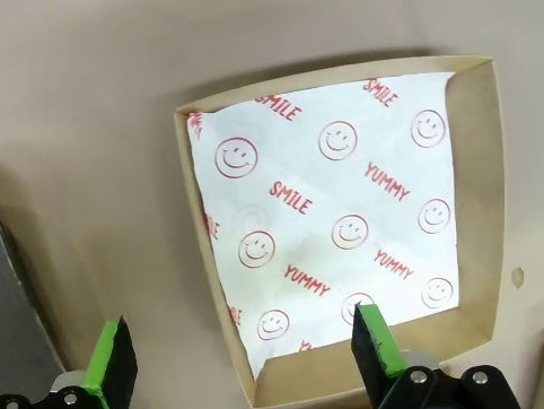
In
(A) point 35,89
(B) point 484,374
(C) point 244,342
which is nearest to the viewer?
(B) point 484,374

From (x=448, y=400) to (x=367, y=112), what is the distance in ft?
0.409

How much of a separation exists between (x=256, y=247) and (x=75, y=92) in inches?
4.36

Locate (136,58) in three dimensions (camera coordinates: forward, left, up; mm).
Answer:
(162, 58, 63)

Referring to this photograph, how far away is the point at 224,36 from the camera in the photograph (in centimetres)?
16.5

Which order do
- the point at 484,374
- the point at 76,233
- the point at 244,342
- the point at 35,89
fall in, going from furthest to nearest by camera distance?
the point at 244,342 > the point at 76,233 > the point at 35,89 > the point at 484,374

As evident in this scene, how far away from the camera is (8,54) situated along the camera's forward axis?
0.503 ft

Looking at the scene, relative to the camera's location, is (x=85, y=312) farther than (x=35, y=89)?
Yes

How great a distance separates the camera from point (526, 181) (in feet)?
0.664

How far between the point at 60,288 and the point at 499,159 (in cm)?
22.2

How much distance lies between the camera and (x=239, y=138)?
17.1 cm

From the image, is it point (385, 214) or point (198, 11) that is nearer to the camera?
point (198, 11)

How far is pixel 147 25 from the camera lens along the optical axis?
15.9 centimetres

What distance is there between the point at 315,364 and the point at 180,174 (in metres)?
0.119

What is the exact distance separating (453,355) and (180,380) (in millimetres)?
148

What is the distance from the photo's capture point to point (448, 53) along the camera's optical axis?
17.7cm

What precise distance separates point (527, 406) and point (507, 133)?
0.233m

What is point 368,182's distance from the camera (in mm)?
190

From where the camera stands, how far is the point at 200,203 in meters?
0.175

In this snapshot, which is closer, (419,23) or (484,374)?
(484,374)

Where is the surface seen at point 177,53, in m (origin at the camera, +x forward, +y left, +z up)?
(0.164, 0.040, 0.065)

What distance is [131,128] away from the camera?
17.1cm

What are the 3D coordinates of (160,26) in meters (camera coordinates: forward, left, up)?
(0.160, 0.047, 0.076)
